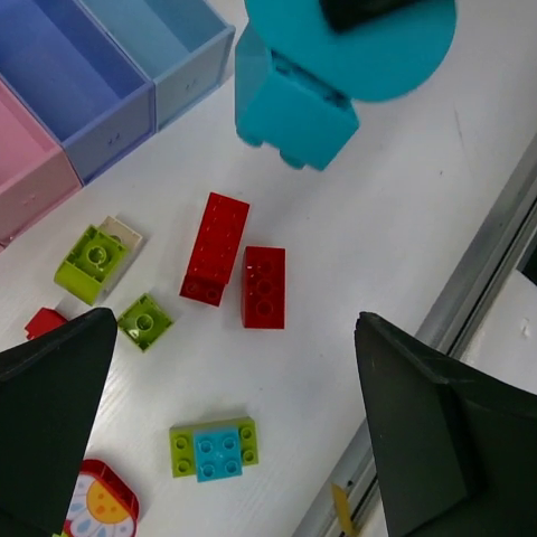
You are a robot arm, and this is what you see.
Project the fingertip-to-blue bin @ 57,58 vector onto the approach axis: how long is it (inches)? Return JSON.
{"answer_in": 11.0}
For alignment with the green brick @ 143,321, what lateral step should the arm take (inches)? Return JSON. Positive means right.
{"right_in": -2.8}
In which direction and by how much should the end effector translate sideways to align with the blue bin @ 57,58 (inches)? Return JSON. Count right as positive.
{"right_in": -6.0}
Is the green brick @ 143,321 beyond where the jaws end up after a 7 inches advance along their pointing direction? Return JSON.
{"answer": false}
